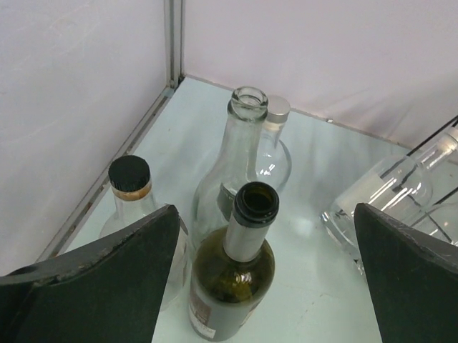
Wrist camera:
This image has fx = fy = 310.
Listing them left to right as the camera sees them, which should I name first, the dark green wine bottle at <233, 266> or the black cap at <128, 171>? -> the black cap
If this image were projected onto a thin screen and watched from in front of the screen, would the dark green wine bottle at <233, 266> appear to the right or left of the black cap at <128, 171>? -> right
